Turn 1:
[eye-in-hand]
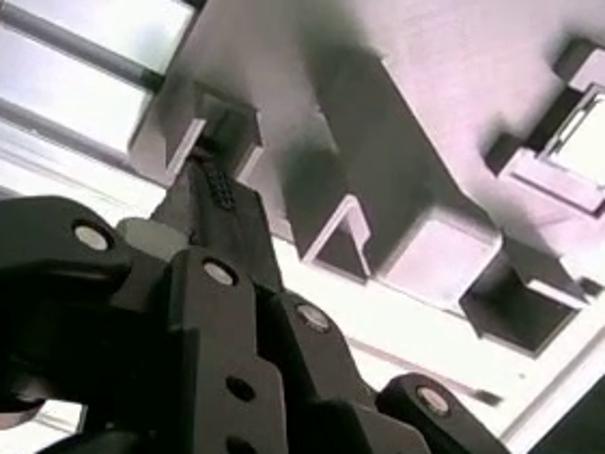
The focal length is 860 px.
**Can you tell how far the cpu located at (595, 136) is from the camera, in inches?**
15.2

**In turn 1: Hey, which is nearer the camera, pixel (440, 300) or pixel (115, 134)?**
pixel (440, 300)

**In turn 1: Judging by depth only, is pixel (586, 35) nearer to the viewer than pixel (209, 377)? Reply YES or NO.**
NO

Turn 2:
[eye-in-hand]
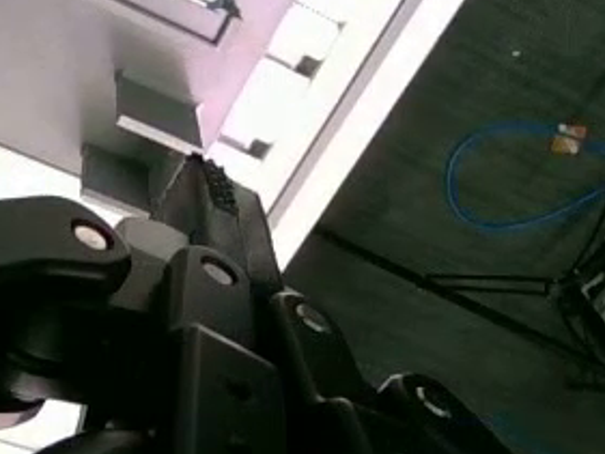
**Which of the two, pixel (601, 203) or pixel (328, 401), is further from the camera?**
pixel (601, 203)

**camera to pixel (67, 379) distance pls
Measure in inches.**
4.3

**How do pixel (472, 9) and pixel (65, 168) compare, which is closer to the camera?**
pixel (65, 168)

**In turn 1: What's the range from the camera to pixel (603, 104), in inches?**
15.0

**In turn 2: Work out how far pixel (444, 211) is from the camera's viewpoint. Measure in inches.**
56.9

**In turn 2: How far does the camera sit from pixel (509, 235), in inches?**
58.7

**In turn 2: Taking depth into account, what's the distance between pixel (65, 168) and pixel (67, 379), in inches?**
10.2

